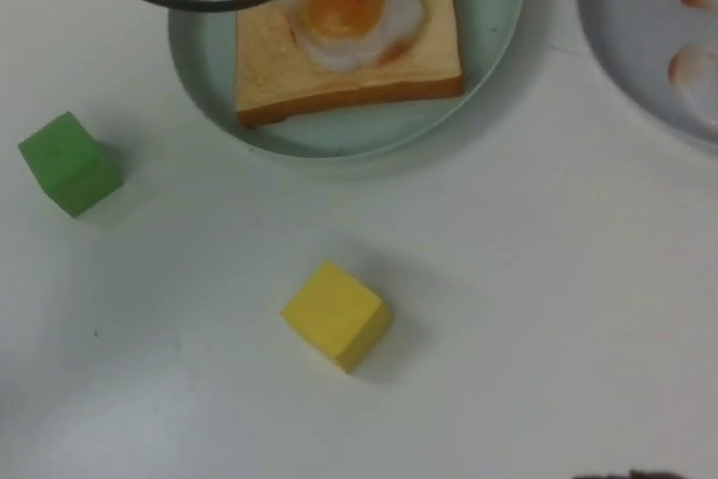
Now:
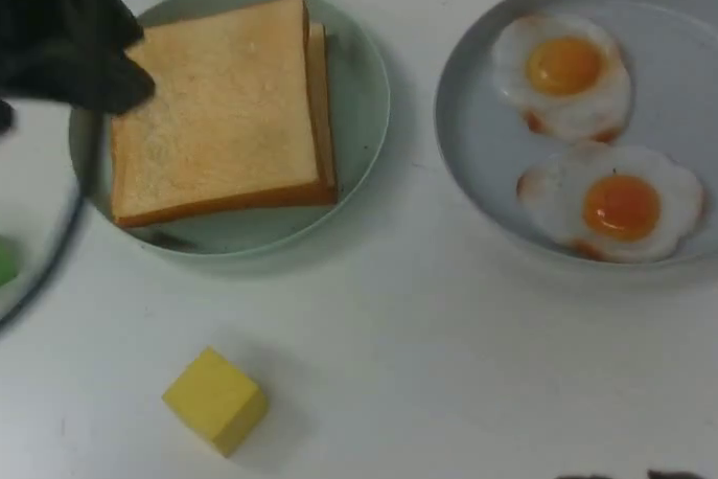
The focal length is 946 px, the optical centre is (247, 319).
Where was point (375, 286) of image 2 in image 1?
[508, 186]
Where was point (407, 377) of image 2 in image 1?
[544, 285]
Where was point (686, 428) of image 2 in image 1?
out of view
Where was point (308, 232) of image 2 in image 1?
[433, 129]
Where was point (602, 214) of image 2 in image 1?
out of view
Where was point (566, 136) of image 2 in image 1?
out of view
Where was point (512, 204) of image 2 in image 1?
[664, 89]
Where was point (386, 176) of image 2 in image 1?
[518, 62]
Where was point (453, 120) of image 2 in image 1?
out of view
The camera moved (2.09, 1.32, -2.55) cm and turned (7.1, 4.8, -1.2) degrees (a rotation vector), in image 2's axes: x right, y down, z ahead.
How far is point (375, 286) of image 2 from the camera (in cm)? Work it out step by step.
Same point in image 1: (508, 186)
Lens distortion: small
Without the rotation = (508, 186) rotated by (-7.1, -4.8, 1.2) degrees = (424, 310)
Parallax in x = 424 - 375 = 49 px
Pixels from centre = 424 - 247 = 177 px
Depth = (focal length * move right - pixels from centre * move ahead) / parallax = (946 * 2.09 - 177 * (-2.55)) / 49 = (1977.14 - (-451.35)) / 49 = 2428.49 / 49 = 49.6 cm
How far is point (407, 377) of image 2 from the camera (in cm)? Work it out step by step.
Same point in image 1: (544, 285)
Lens distortion: small
Without the rotation = (544, 285) rotated by (-7.1, -4.8, 1.2) degrees = (459, 407)
Parallax in x = 459 - 407 = 52 px
Pixels from centre = 459 - 247 = 212 px
Depth = (focal length * move right - pixels from centre * move ahead) / parallax = (946 * 2.09 - 212 * (-2.55)) / 52 = (1977.14 - (-540.6)) / 52 = 2517.74 / 52 = 48.4 cm
